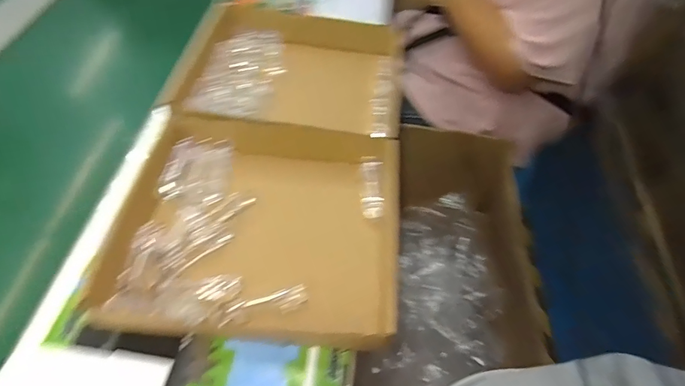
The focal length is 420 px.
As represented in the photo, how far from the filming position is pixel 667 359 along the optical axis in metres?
1.32

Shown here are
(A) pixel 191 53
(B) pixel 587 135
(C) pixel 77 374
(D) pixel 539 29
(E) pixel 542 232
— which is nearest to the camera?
(C) pixel 77 374

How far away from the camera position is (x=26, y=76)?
2.471 feet

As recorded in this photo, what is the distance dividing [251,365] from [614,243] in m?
1.26

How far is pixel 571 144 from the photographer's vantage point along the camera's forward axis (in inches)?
48.44

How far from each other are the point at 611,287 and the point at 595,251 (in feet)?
0.44

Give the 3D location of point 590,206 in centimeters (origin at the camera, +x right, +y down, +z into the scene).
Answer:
(75.5, 4.1, 129.6)

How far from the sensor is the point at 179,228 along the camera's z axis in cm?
50.2

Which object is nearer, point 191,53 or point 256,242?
point 256,242

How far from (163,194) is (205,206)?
59 mm

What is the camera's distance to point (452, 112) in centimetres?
84.8

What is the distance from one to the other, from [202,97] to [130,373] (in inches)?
14.74

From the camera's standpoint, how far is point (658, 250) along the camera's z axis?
4.186 feet

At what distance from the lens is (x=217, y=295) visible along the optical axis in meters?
0.46

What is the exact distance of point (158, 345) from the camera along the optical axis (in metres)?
0.43

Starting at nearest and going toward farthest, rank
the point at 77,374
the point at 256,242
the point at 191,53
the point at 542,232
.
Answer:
the point at 77,374 < the point at 256,242 < the point at 191,53 < the point at 542,232

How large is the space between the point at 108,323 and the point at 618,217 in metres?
1.42

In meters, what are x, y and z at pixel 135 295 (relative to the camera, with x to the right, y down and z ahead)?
(-0.221, 0.109, 0.452)

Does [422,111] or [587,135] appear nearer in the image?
[422,111]

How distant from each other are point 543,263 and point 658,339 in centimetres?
38.5

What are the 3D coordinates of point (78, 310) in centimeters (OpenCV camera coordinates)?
(-27.4, 12.1, 44.1)

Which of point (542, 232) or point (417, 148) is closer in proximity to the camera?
point (417, 148)

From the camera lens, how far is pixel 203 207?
52.4 cm
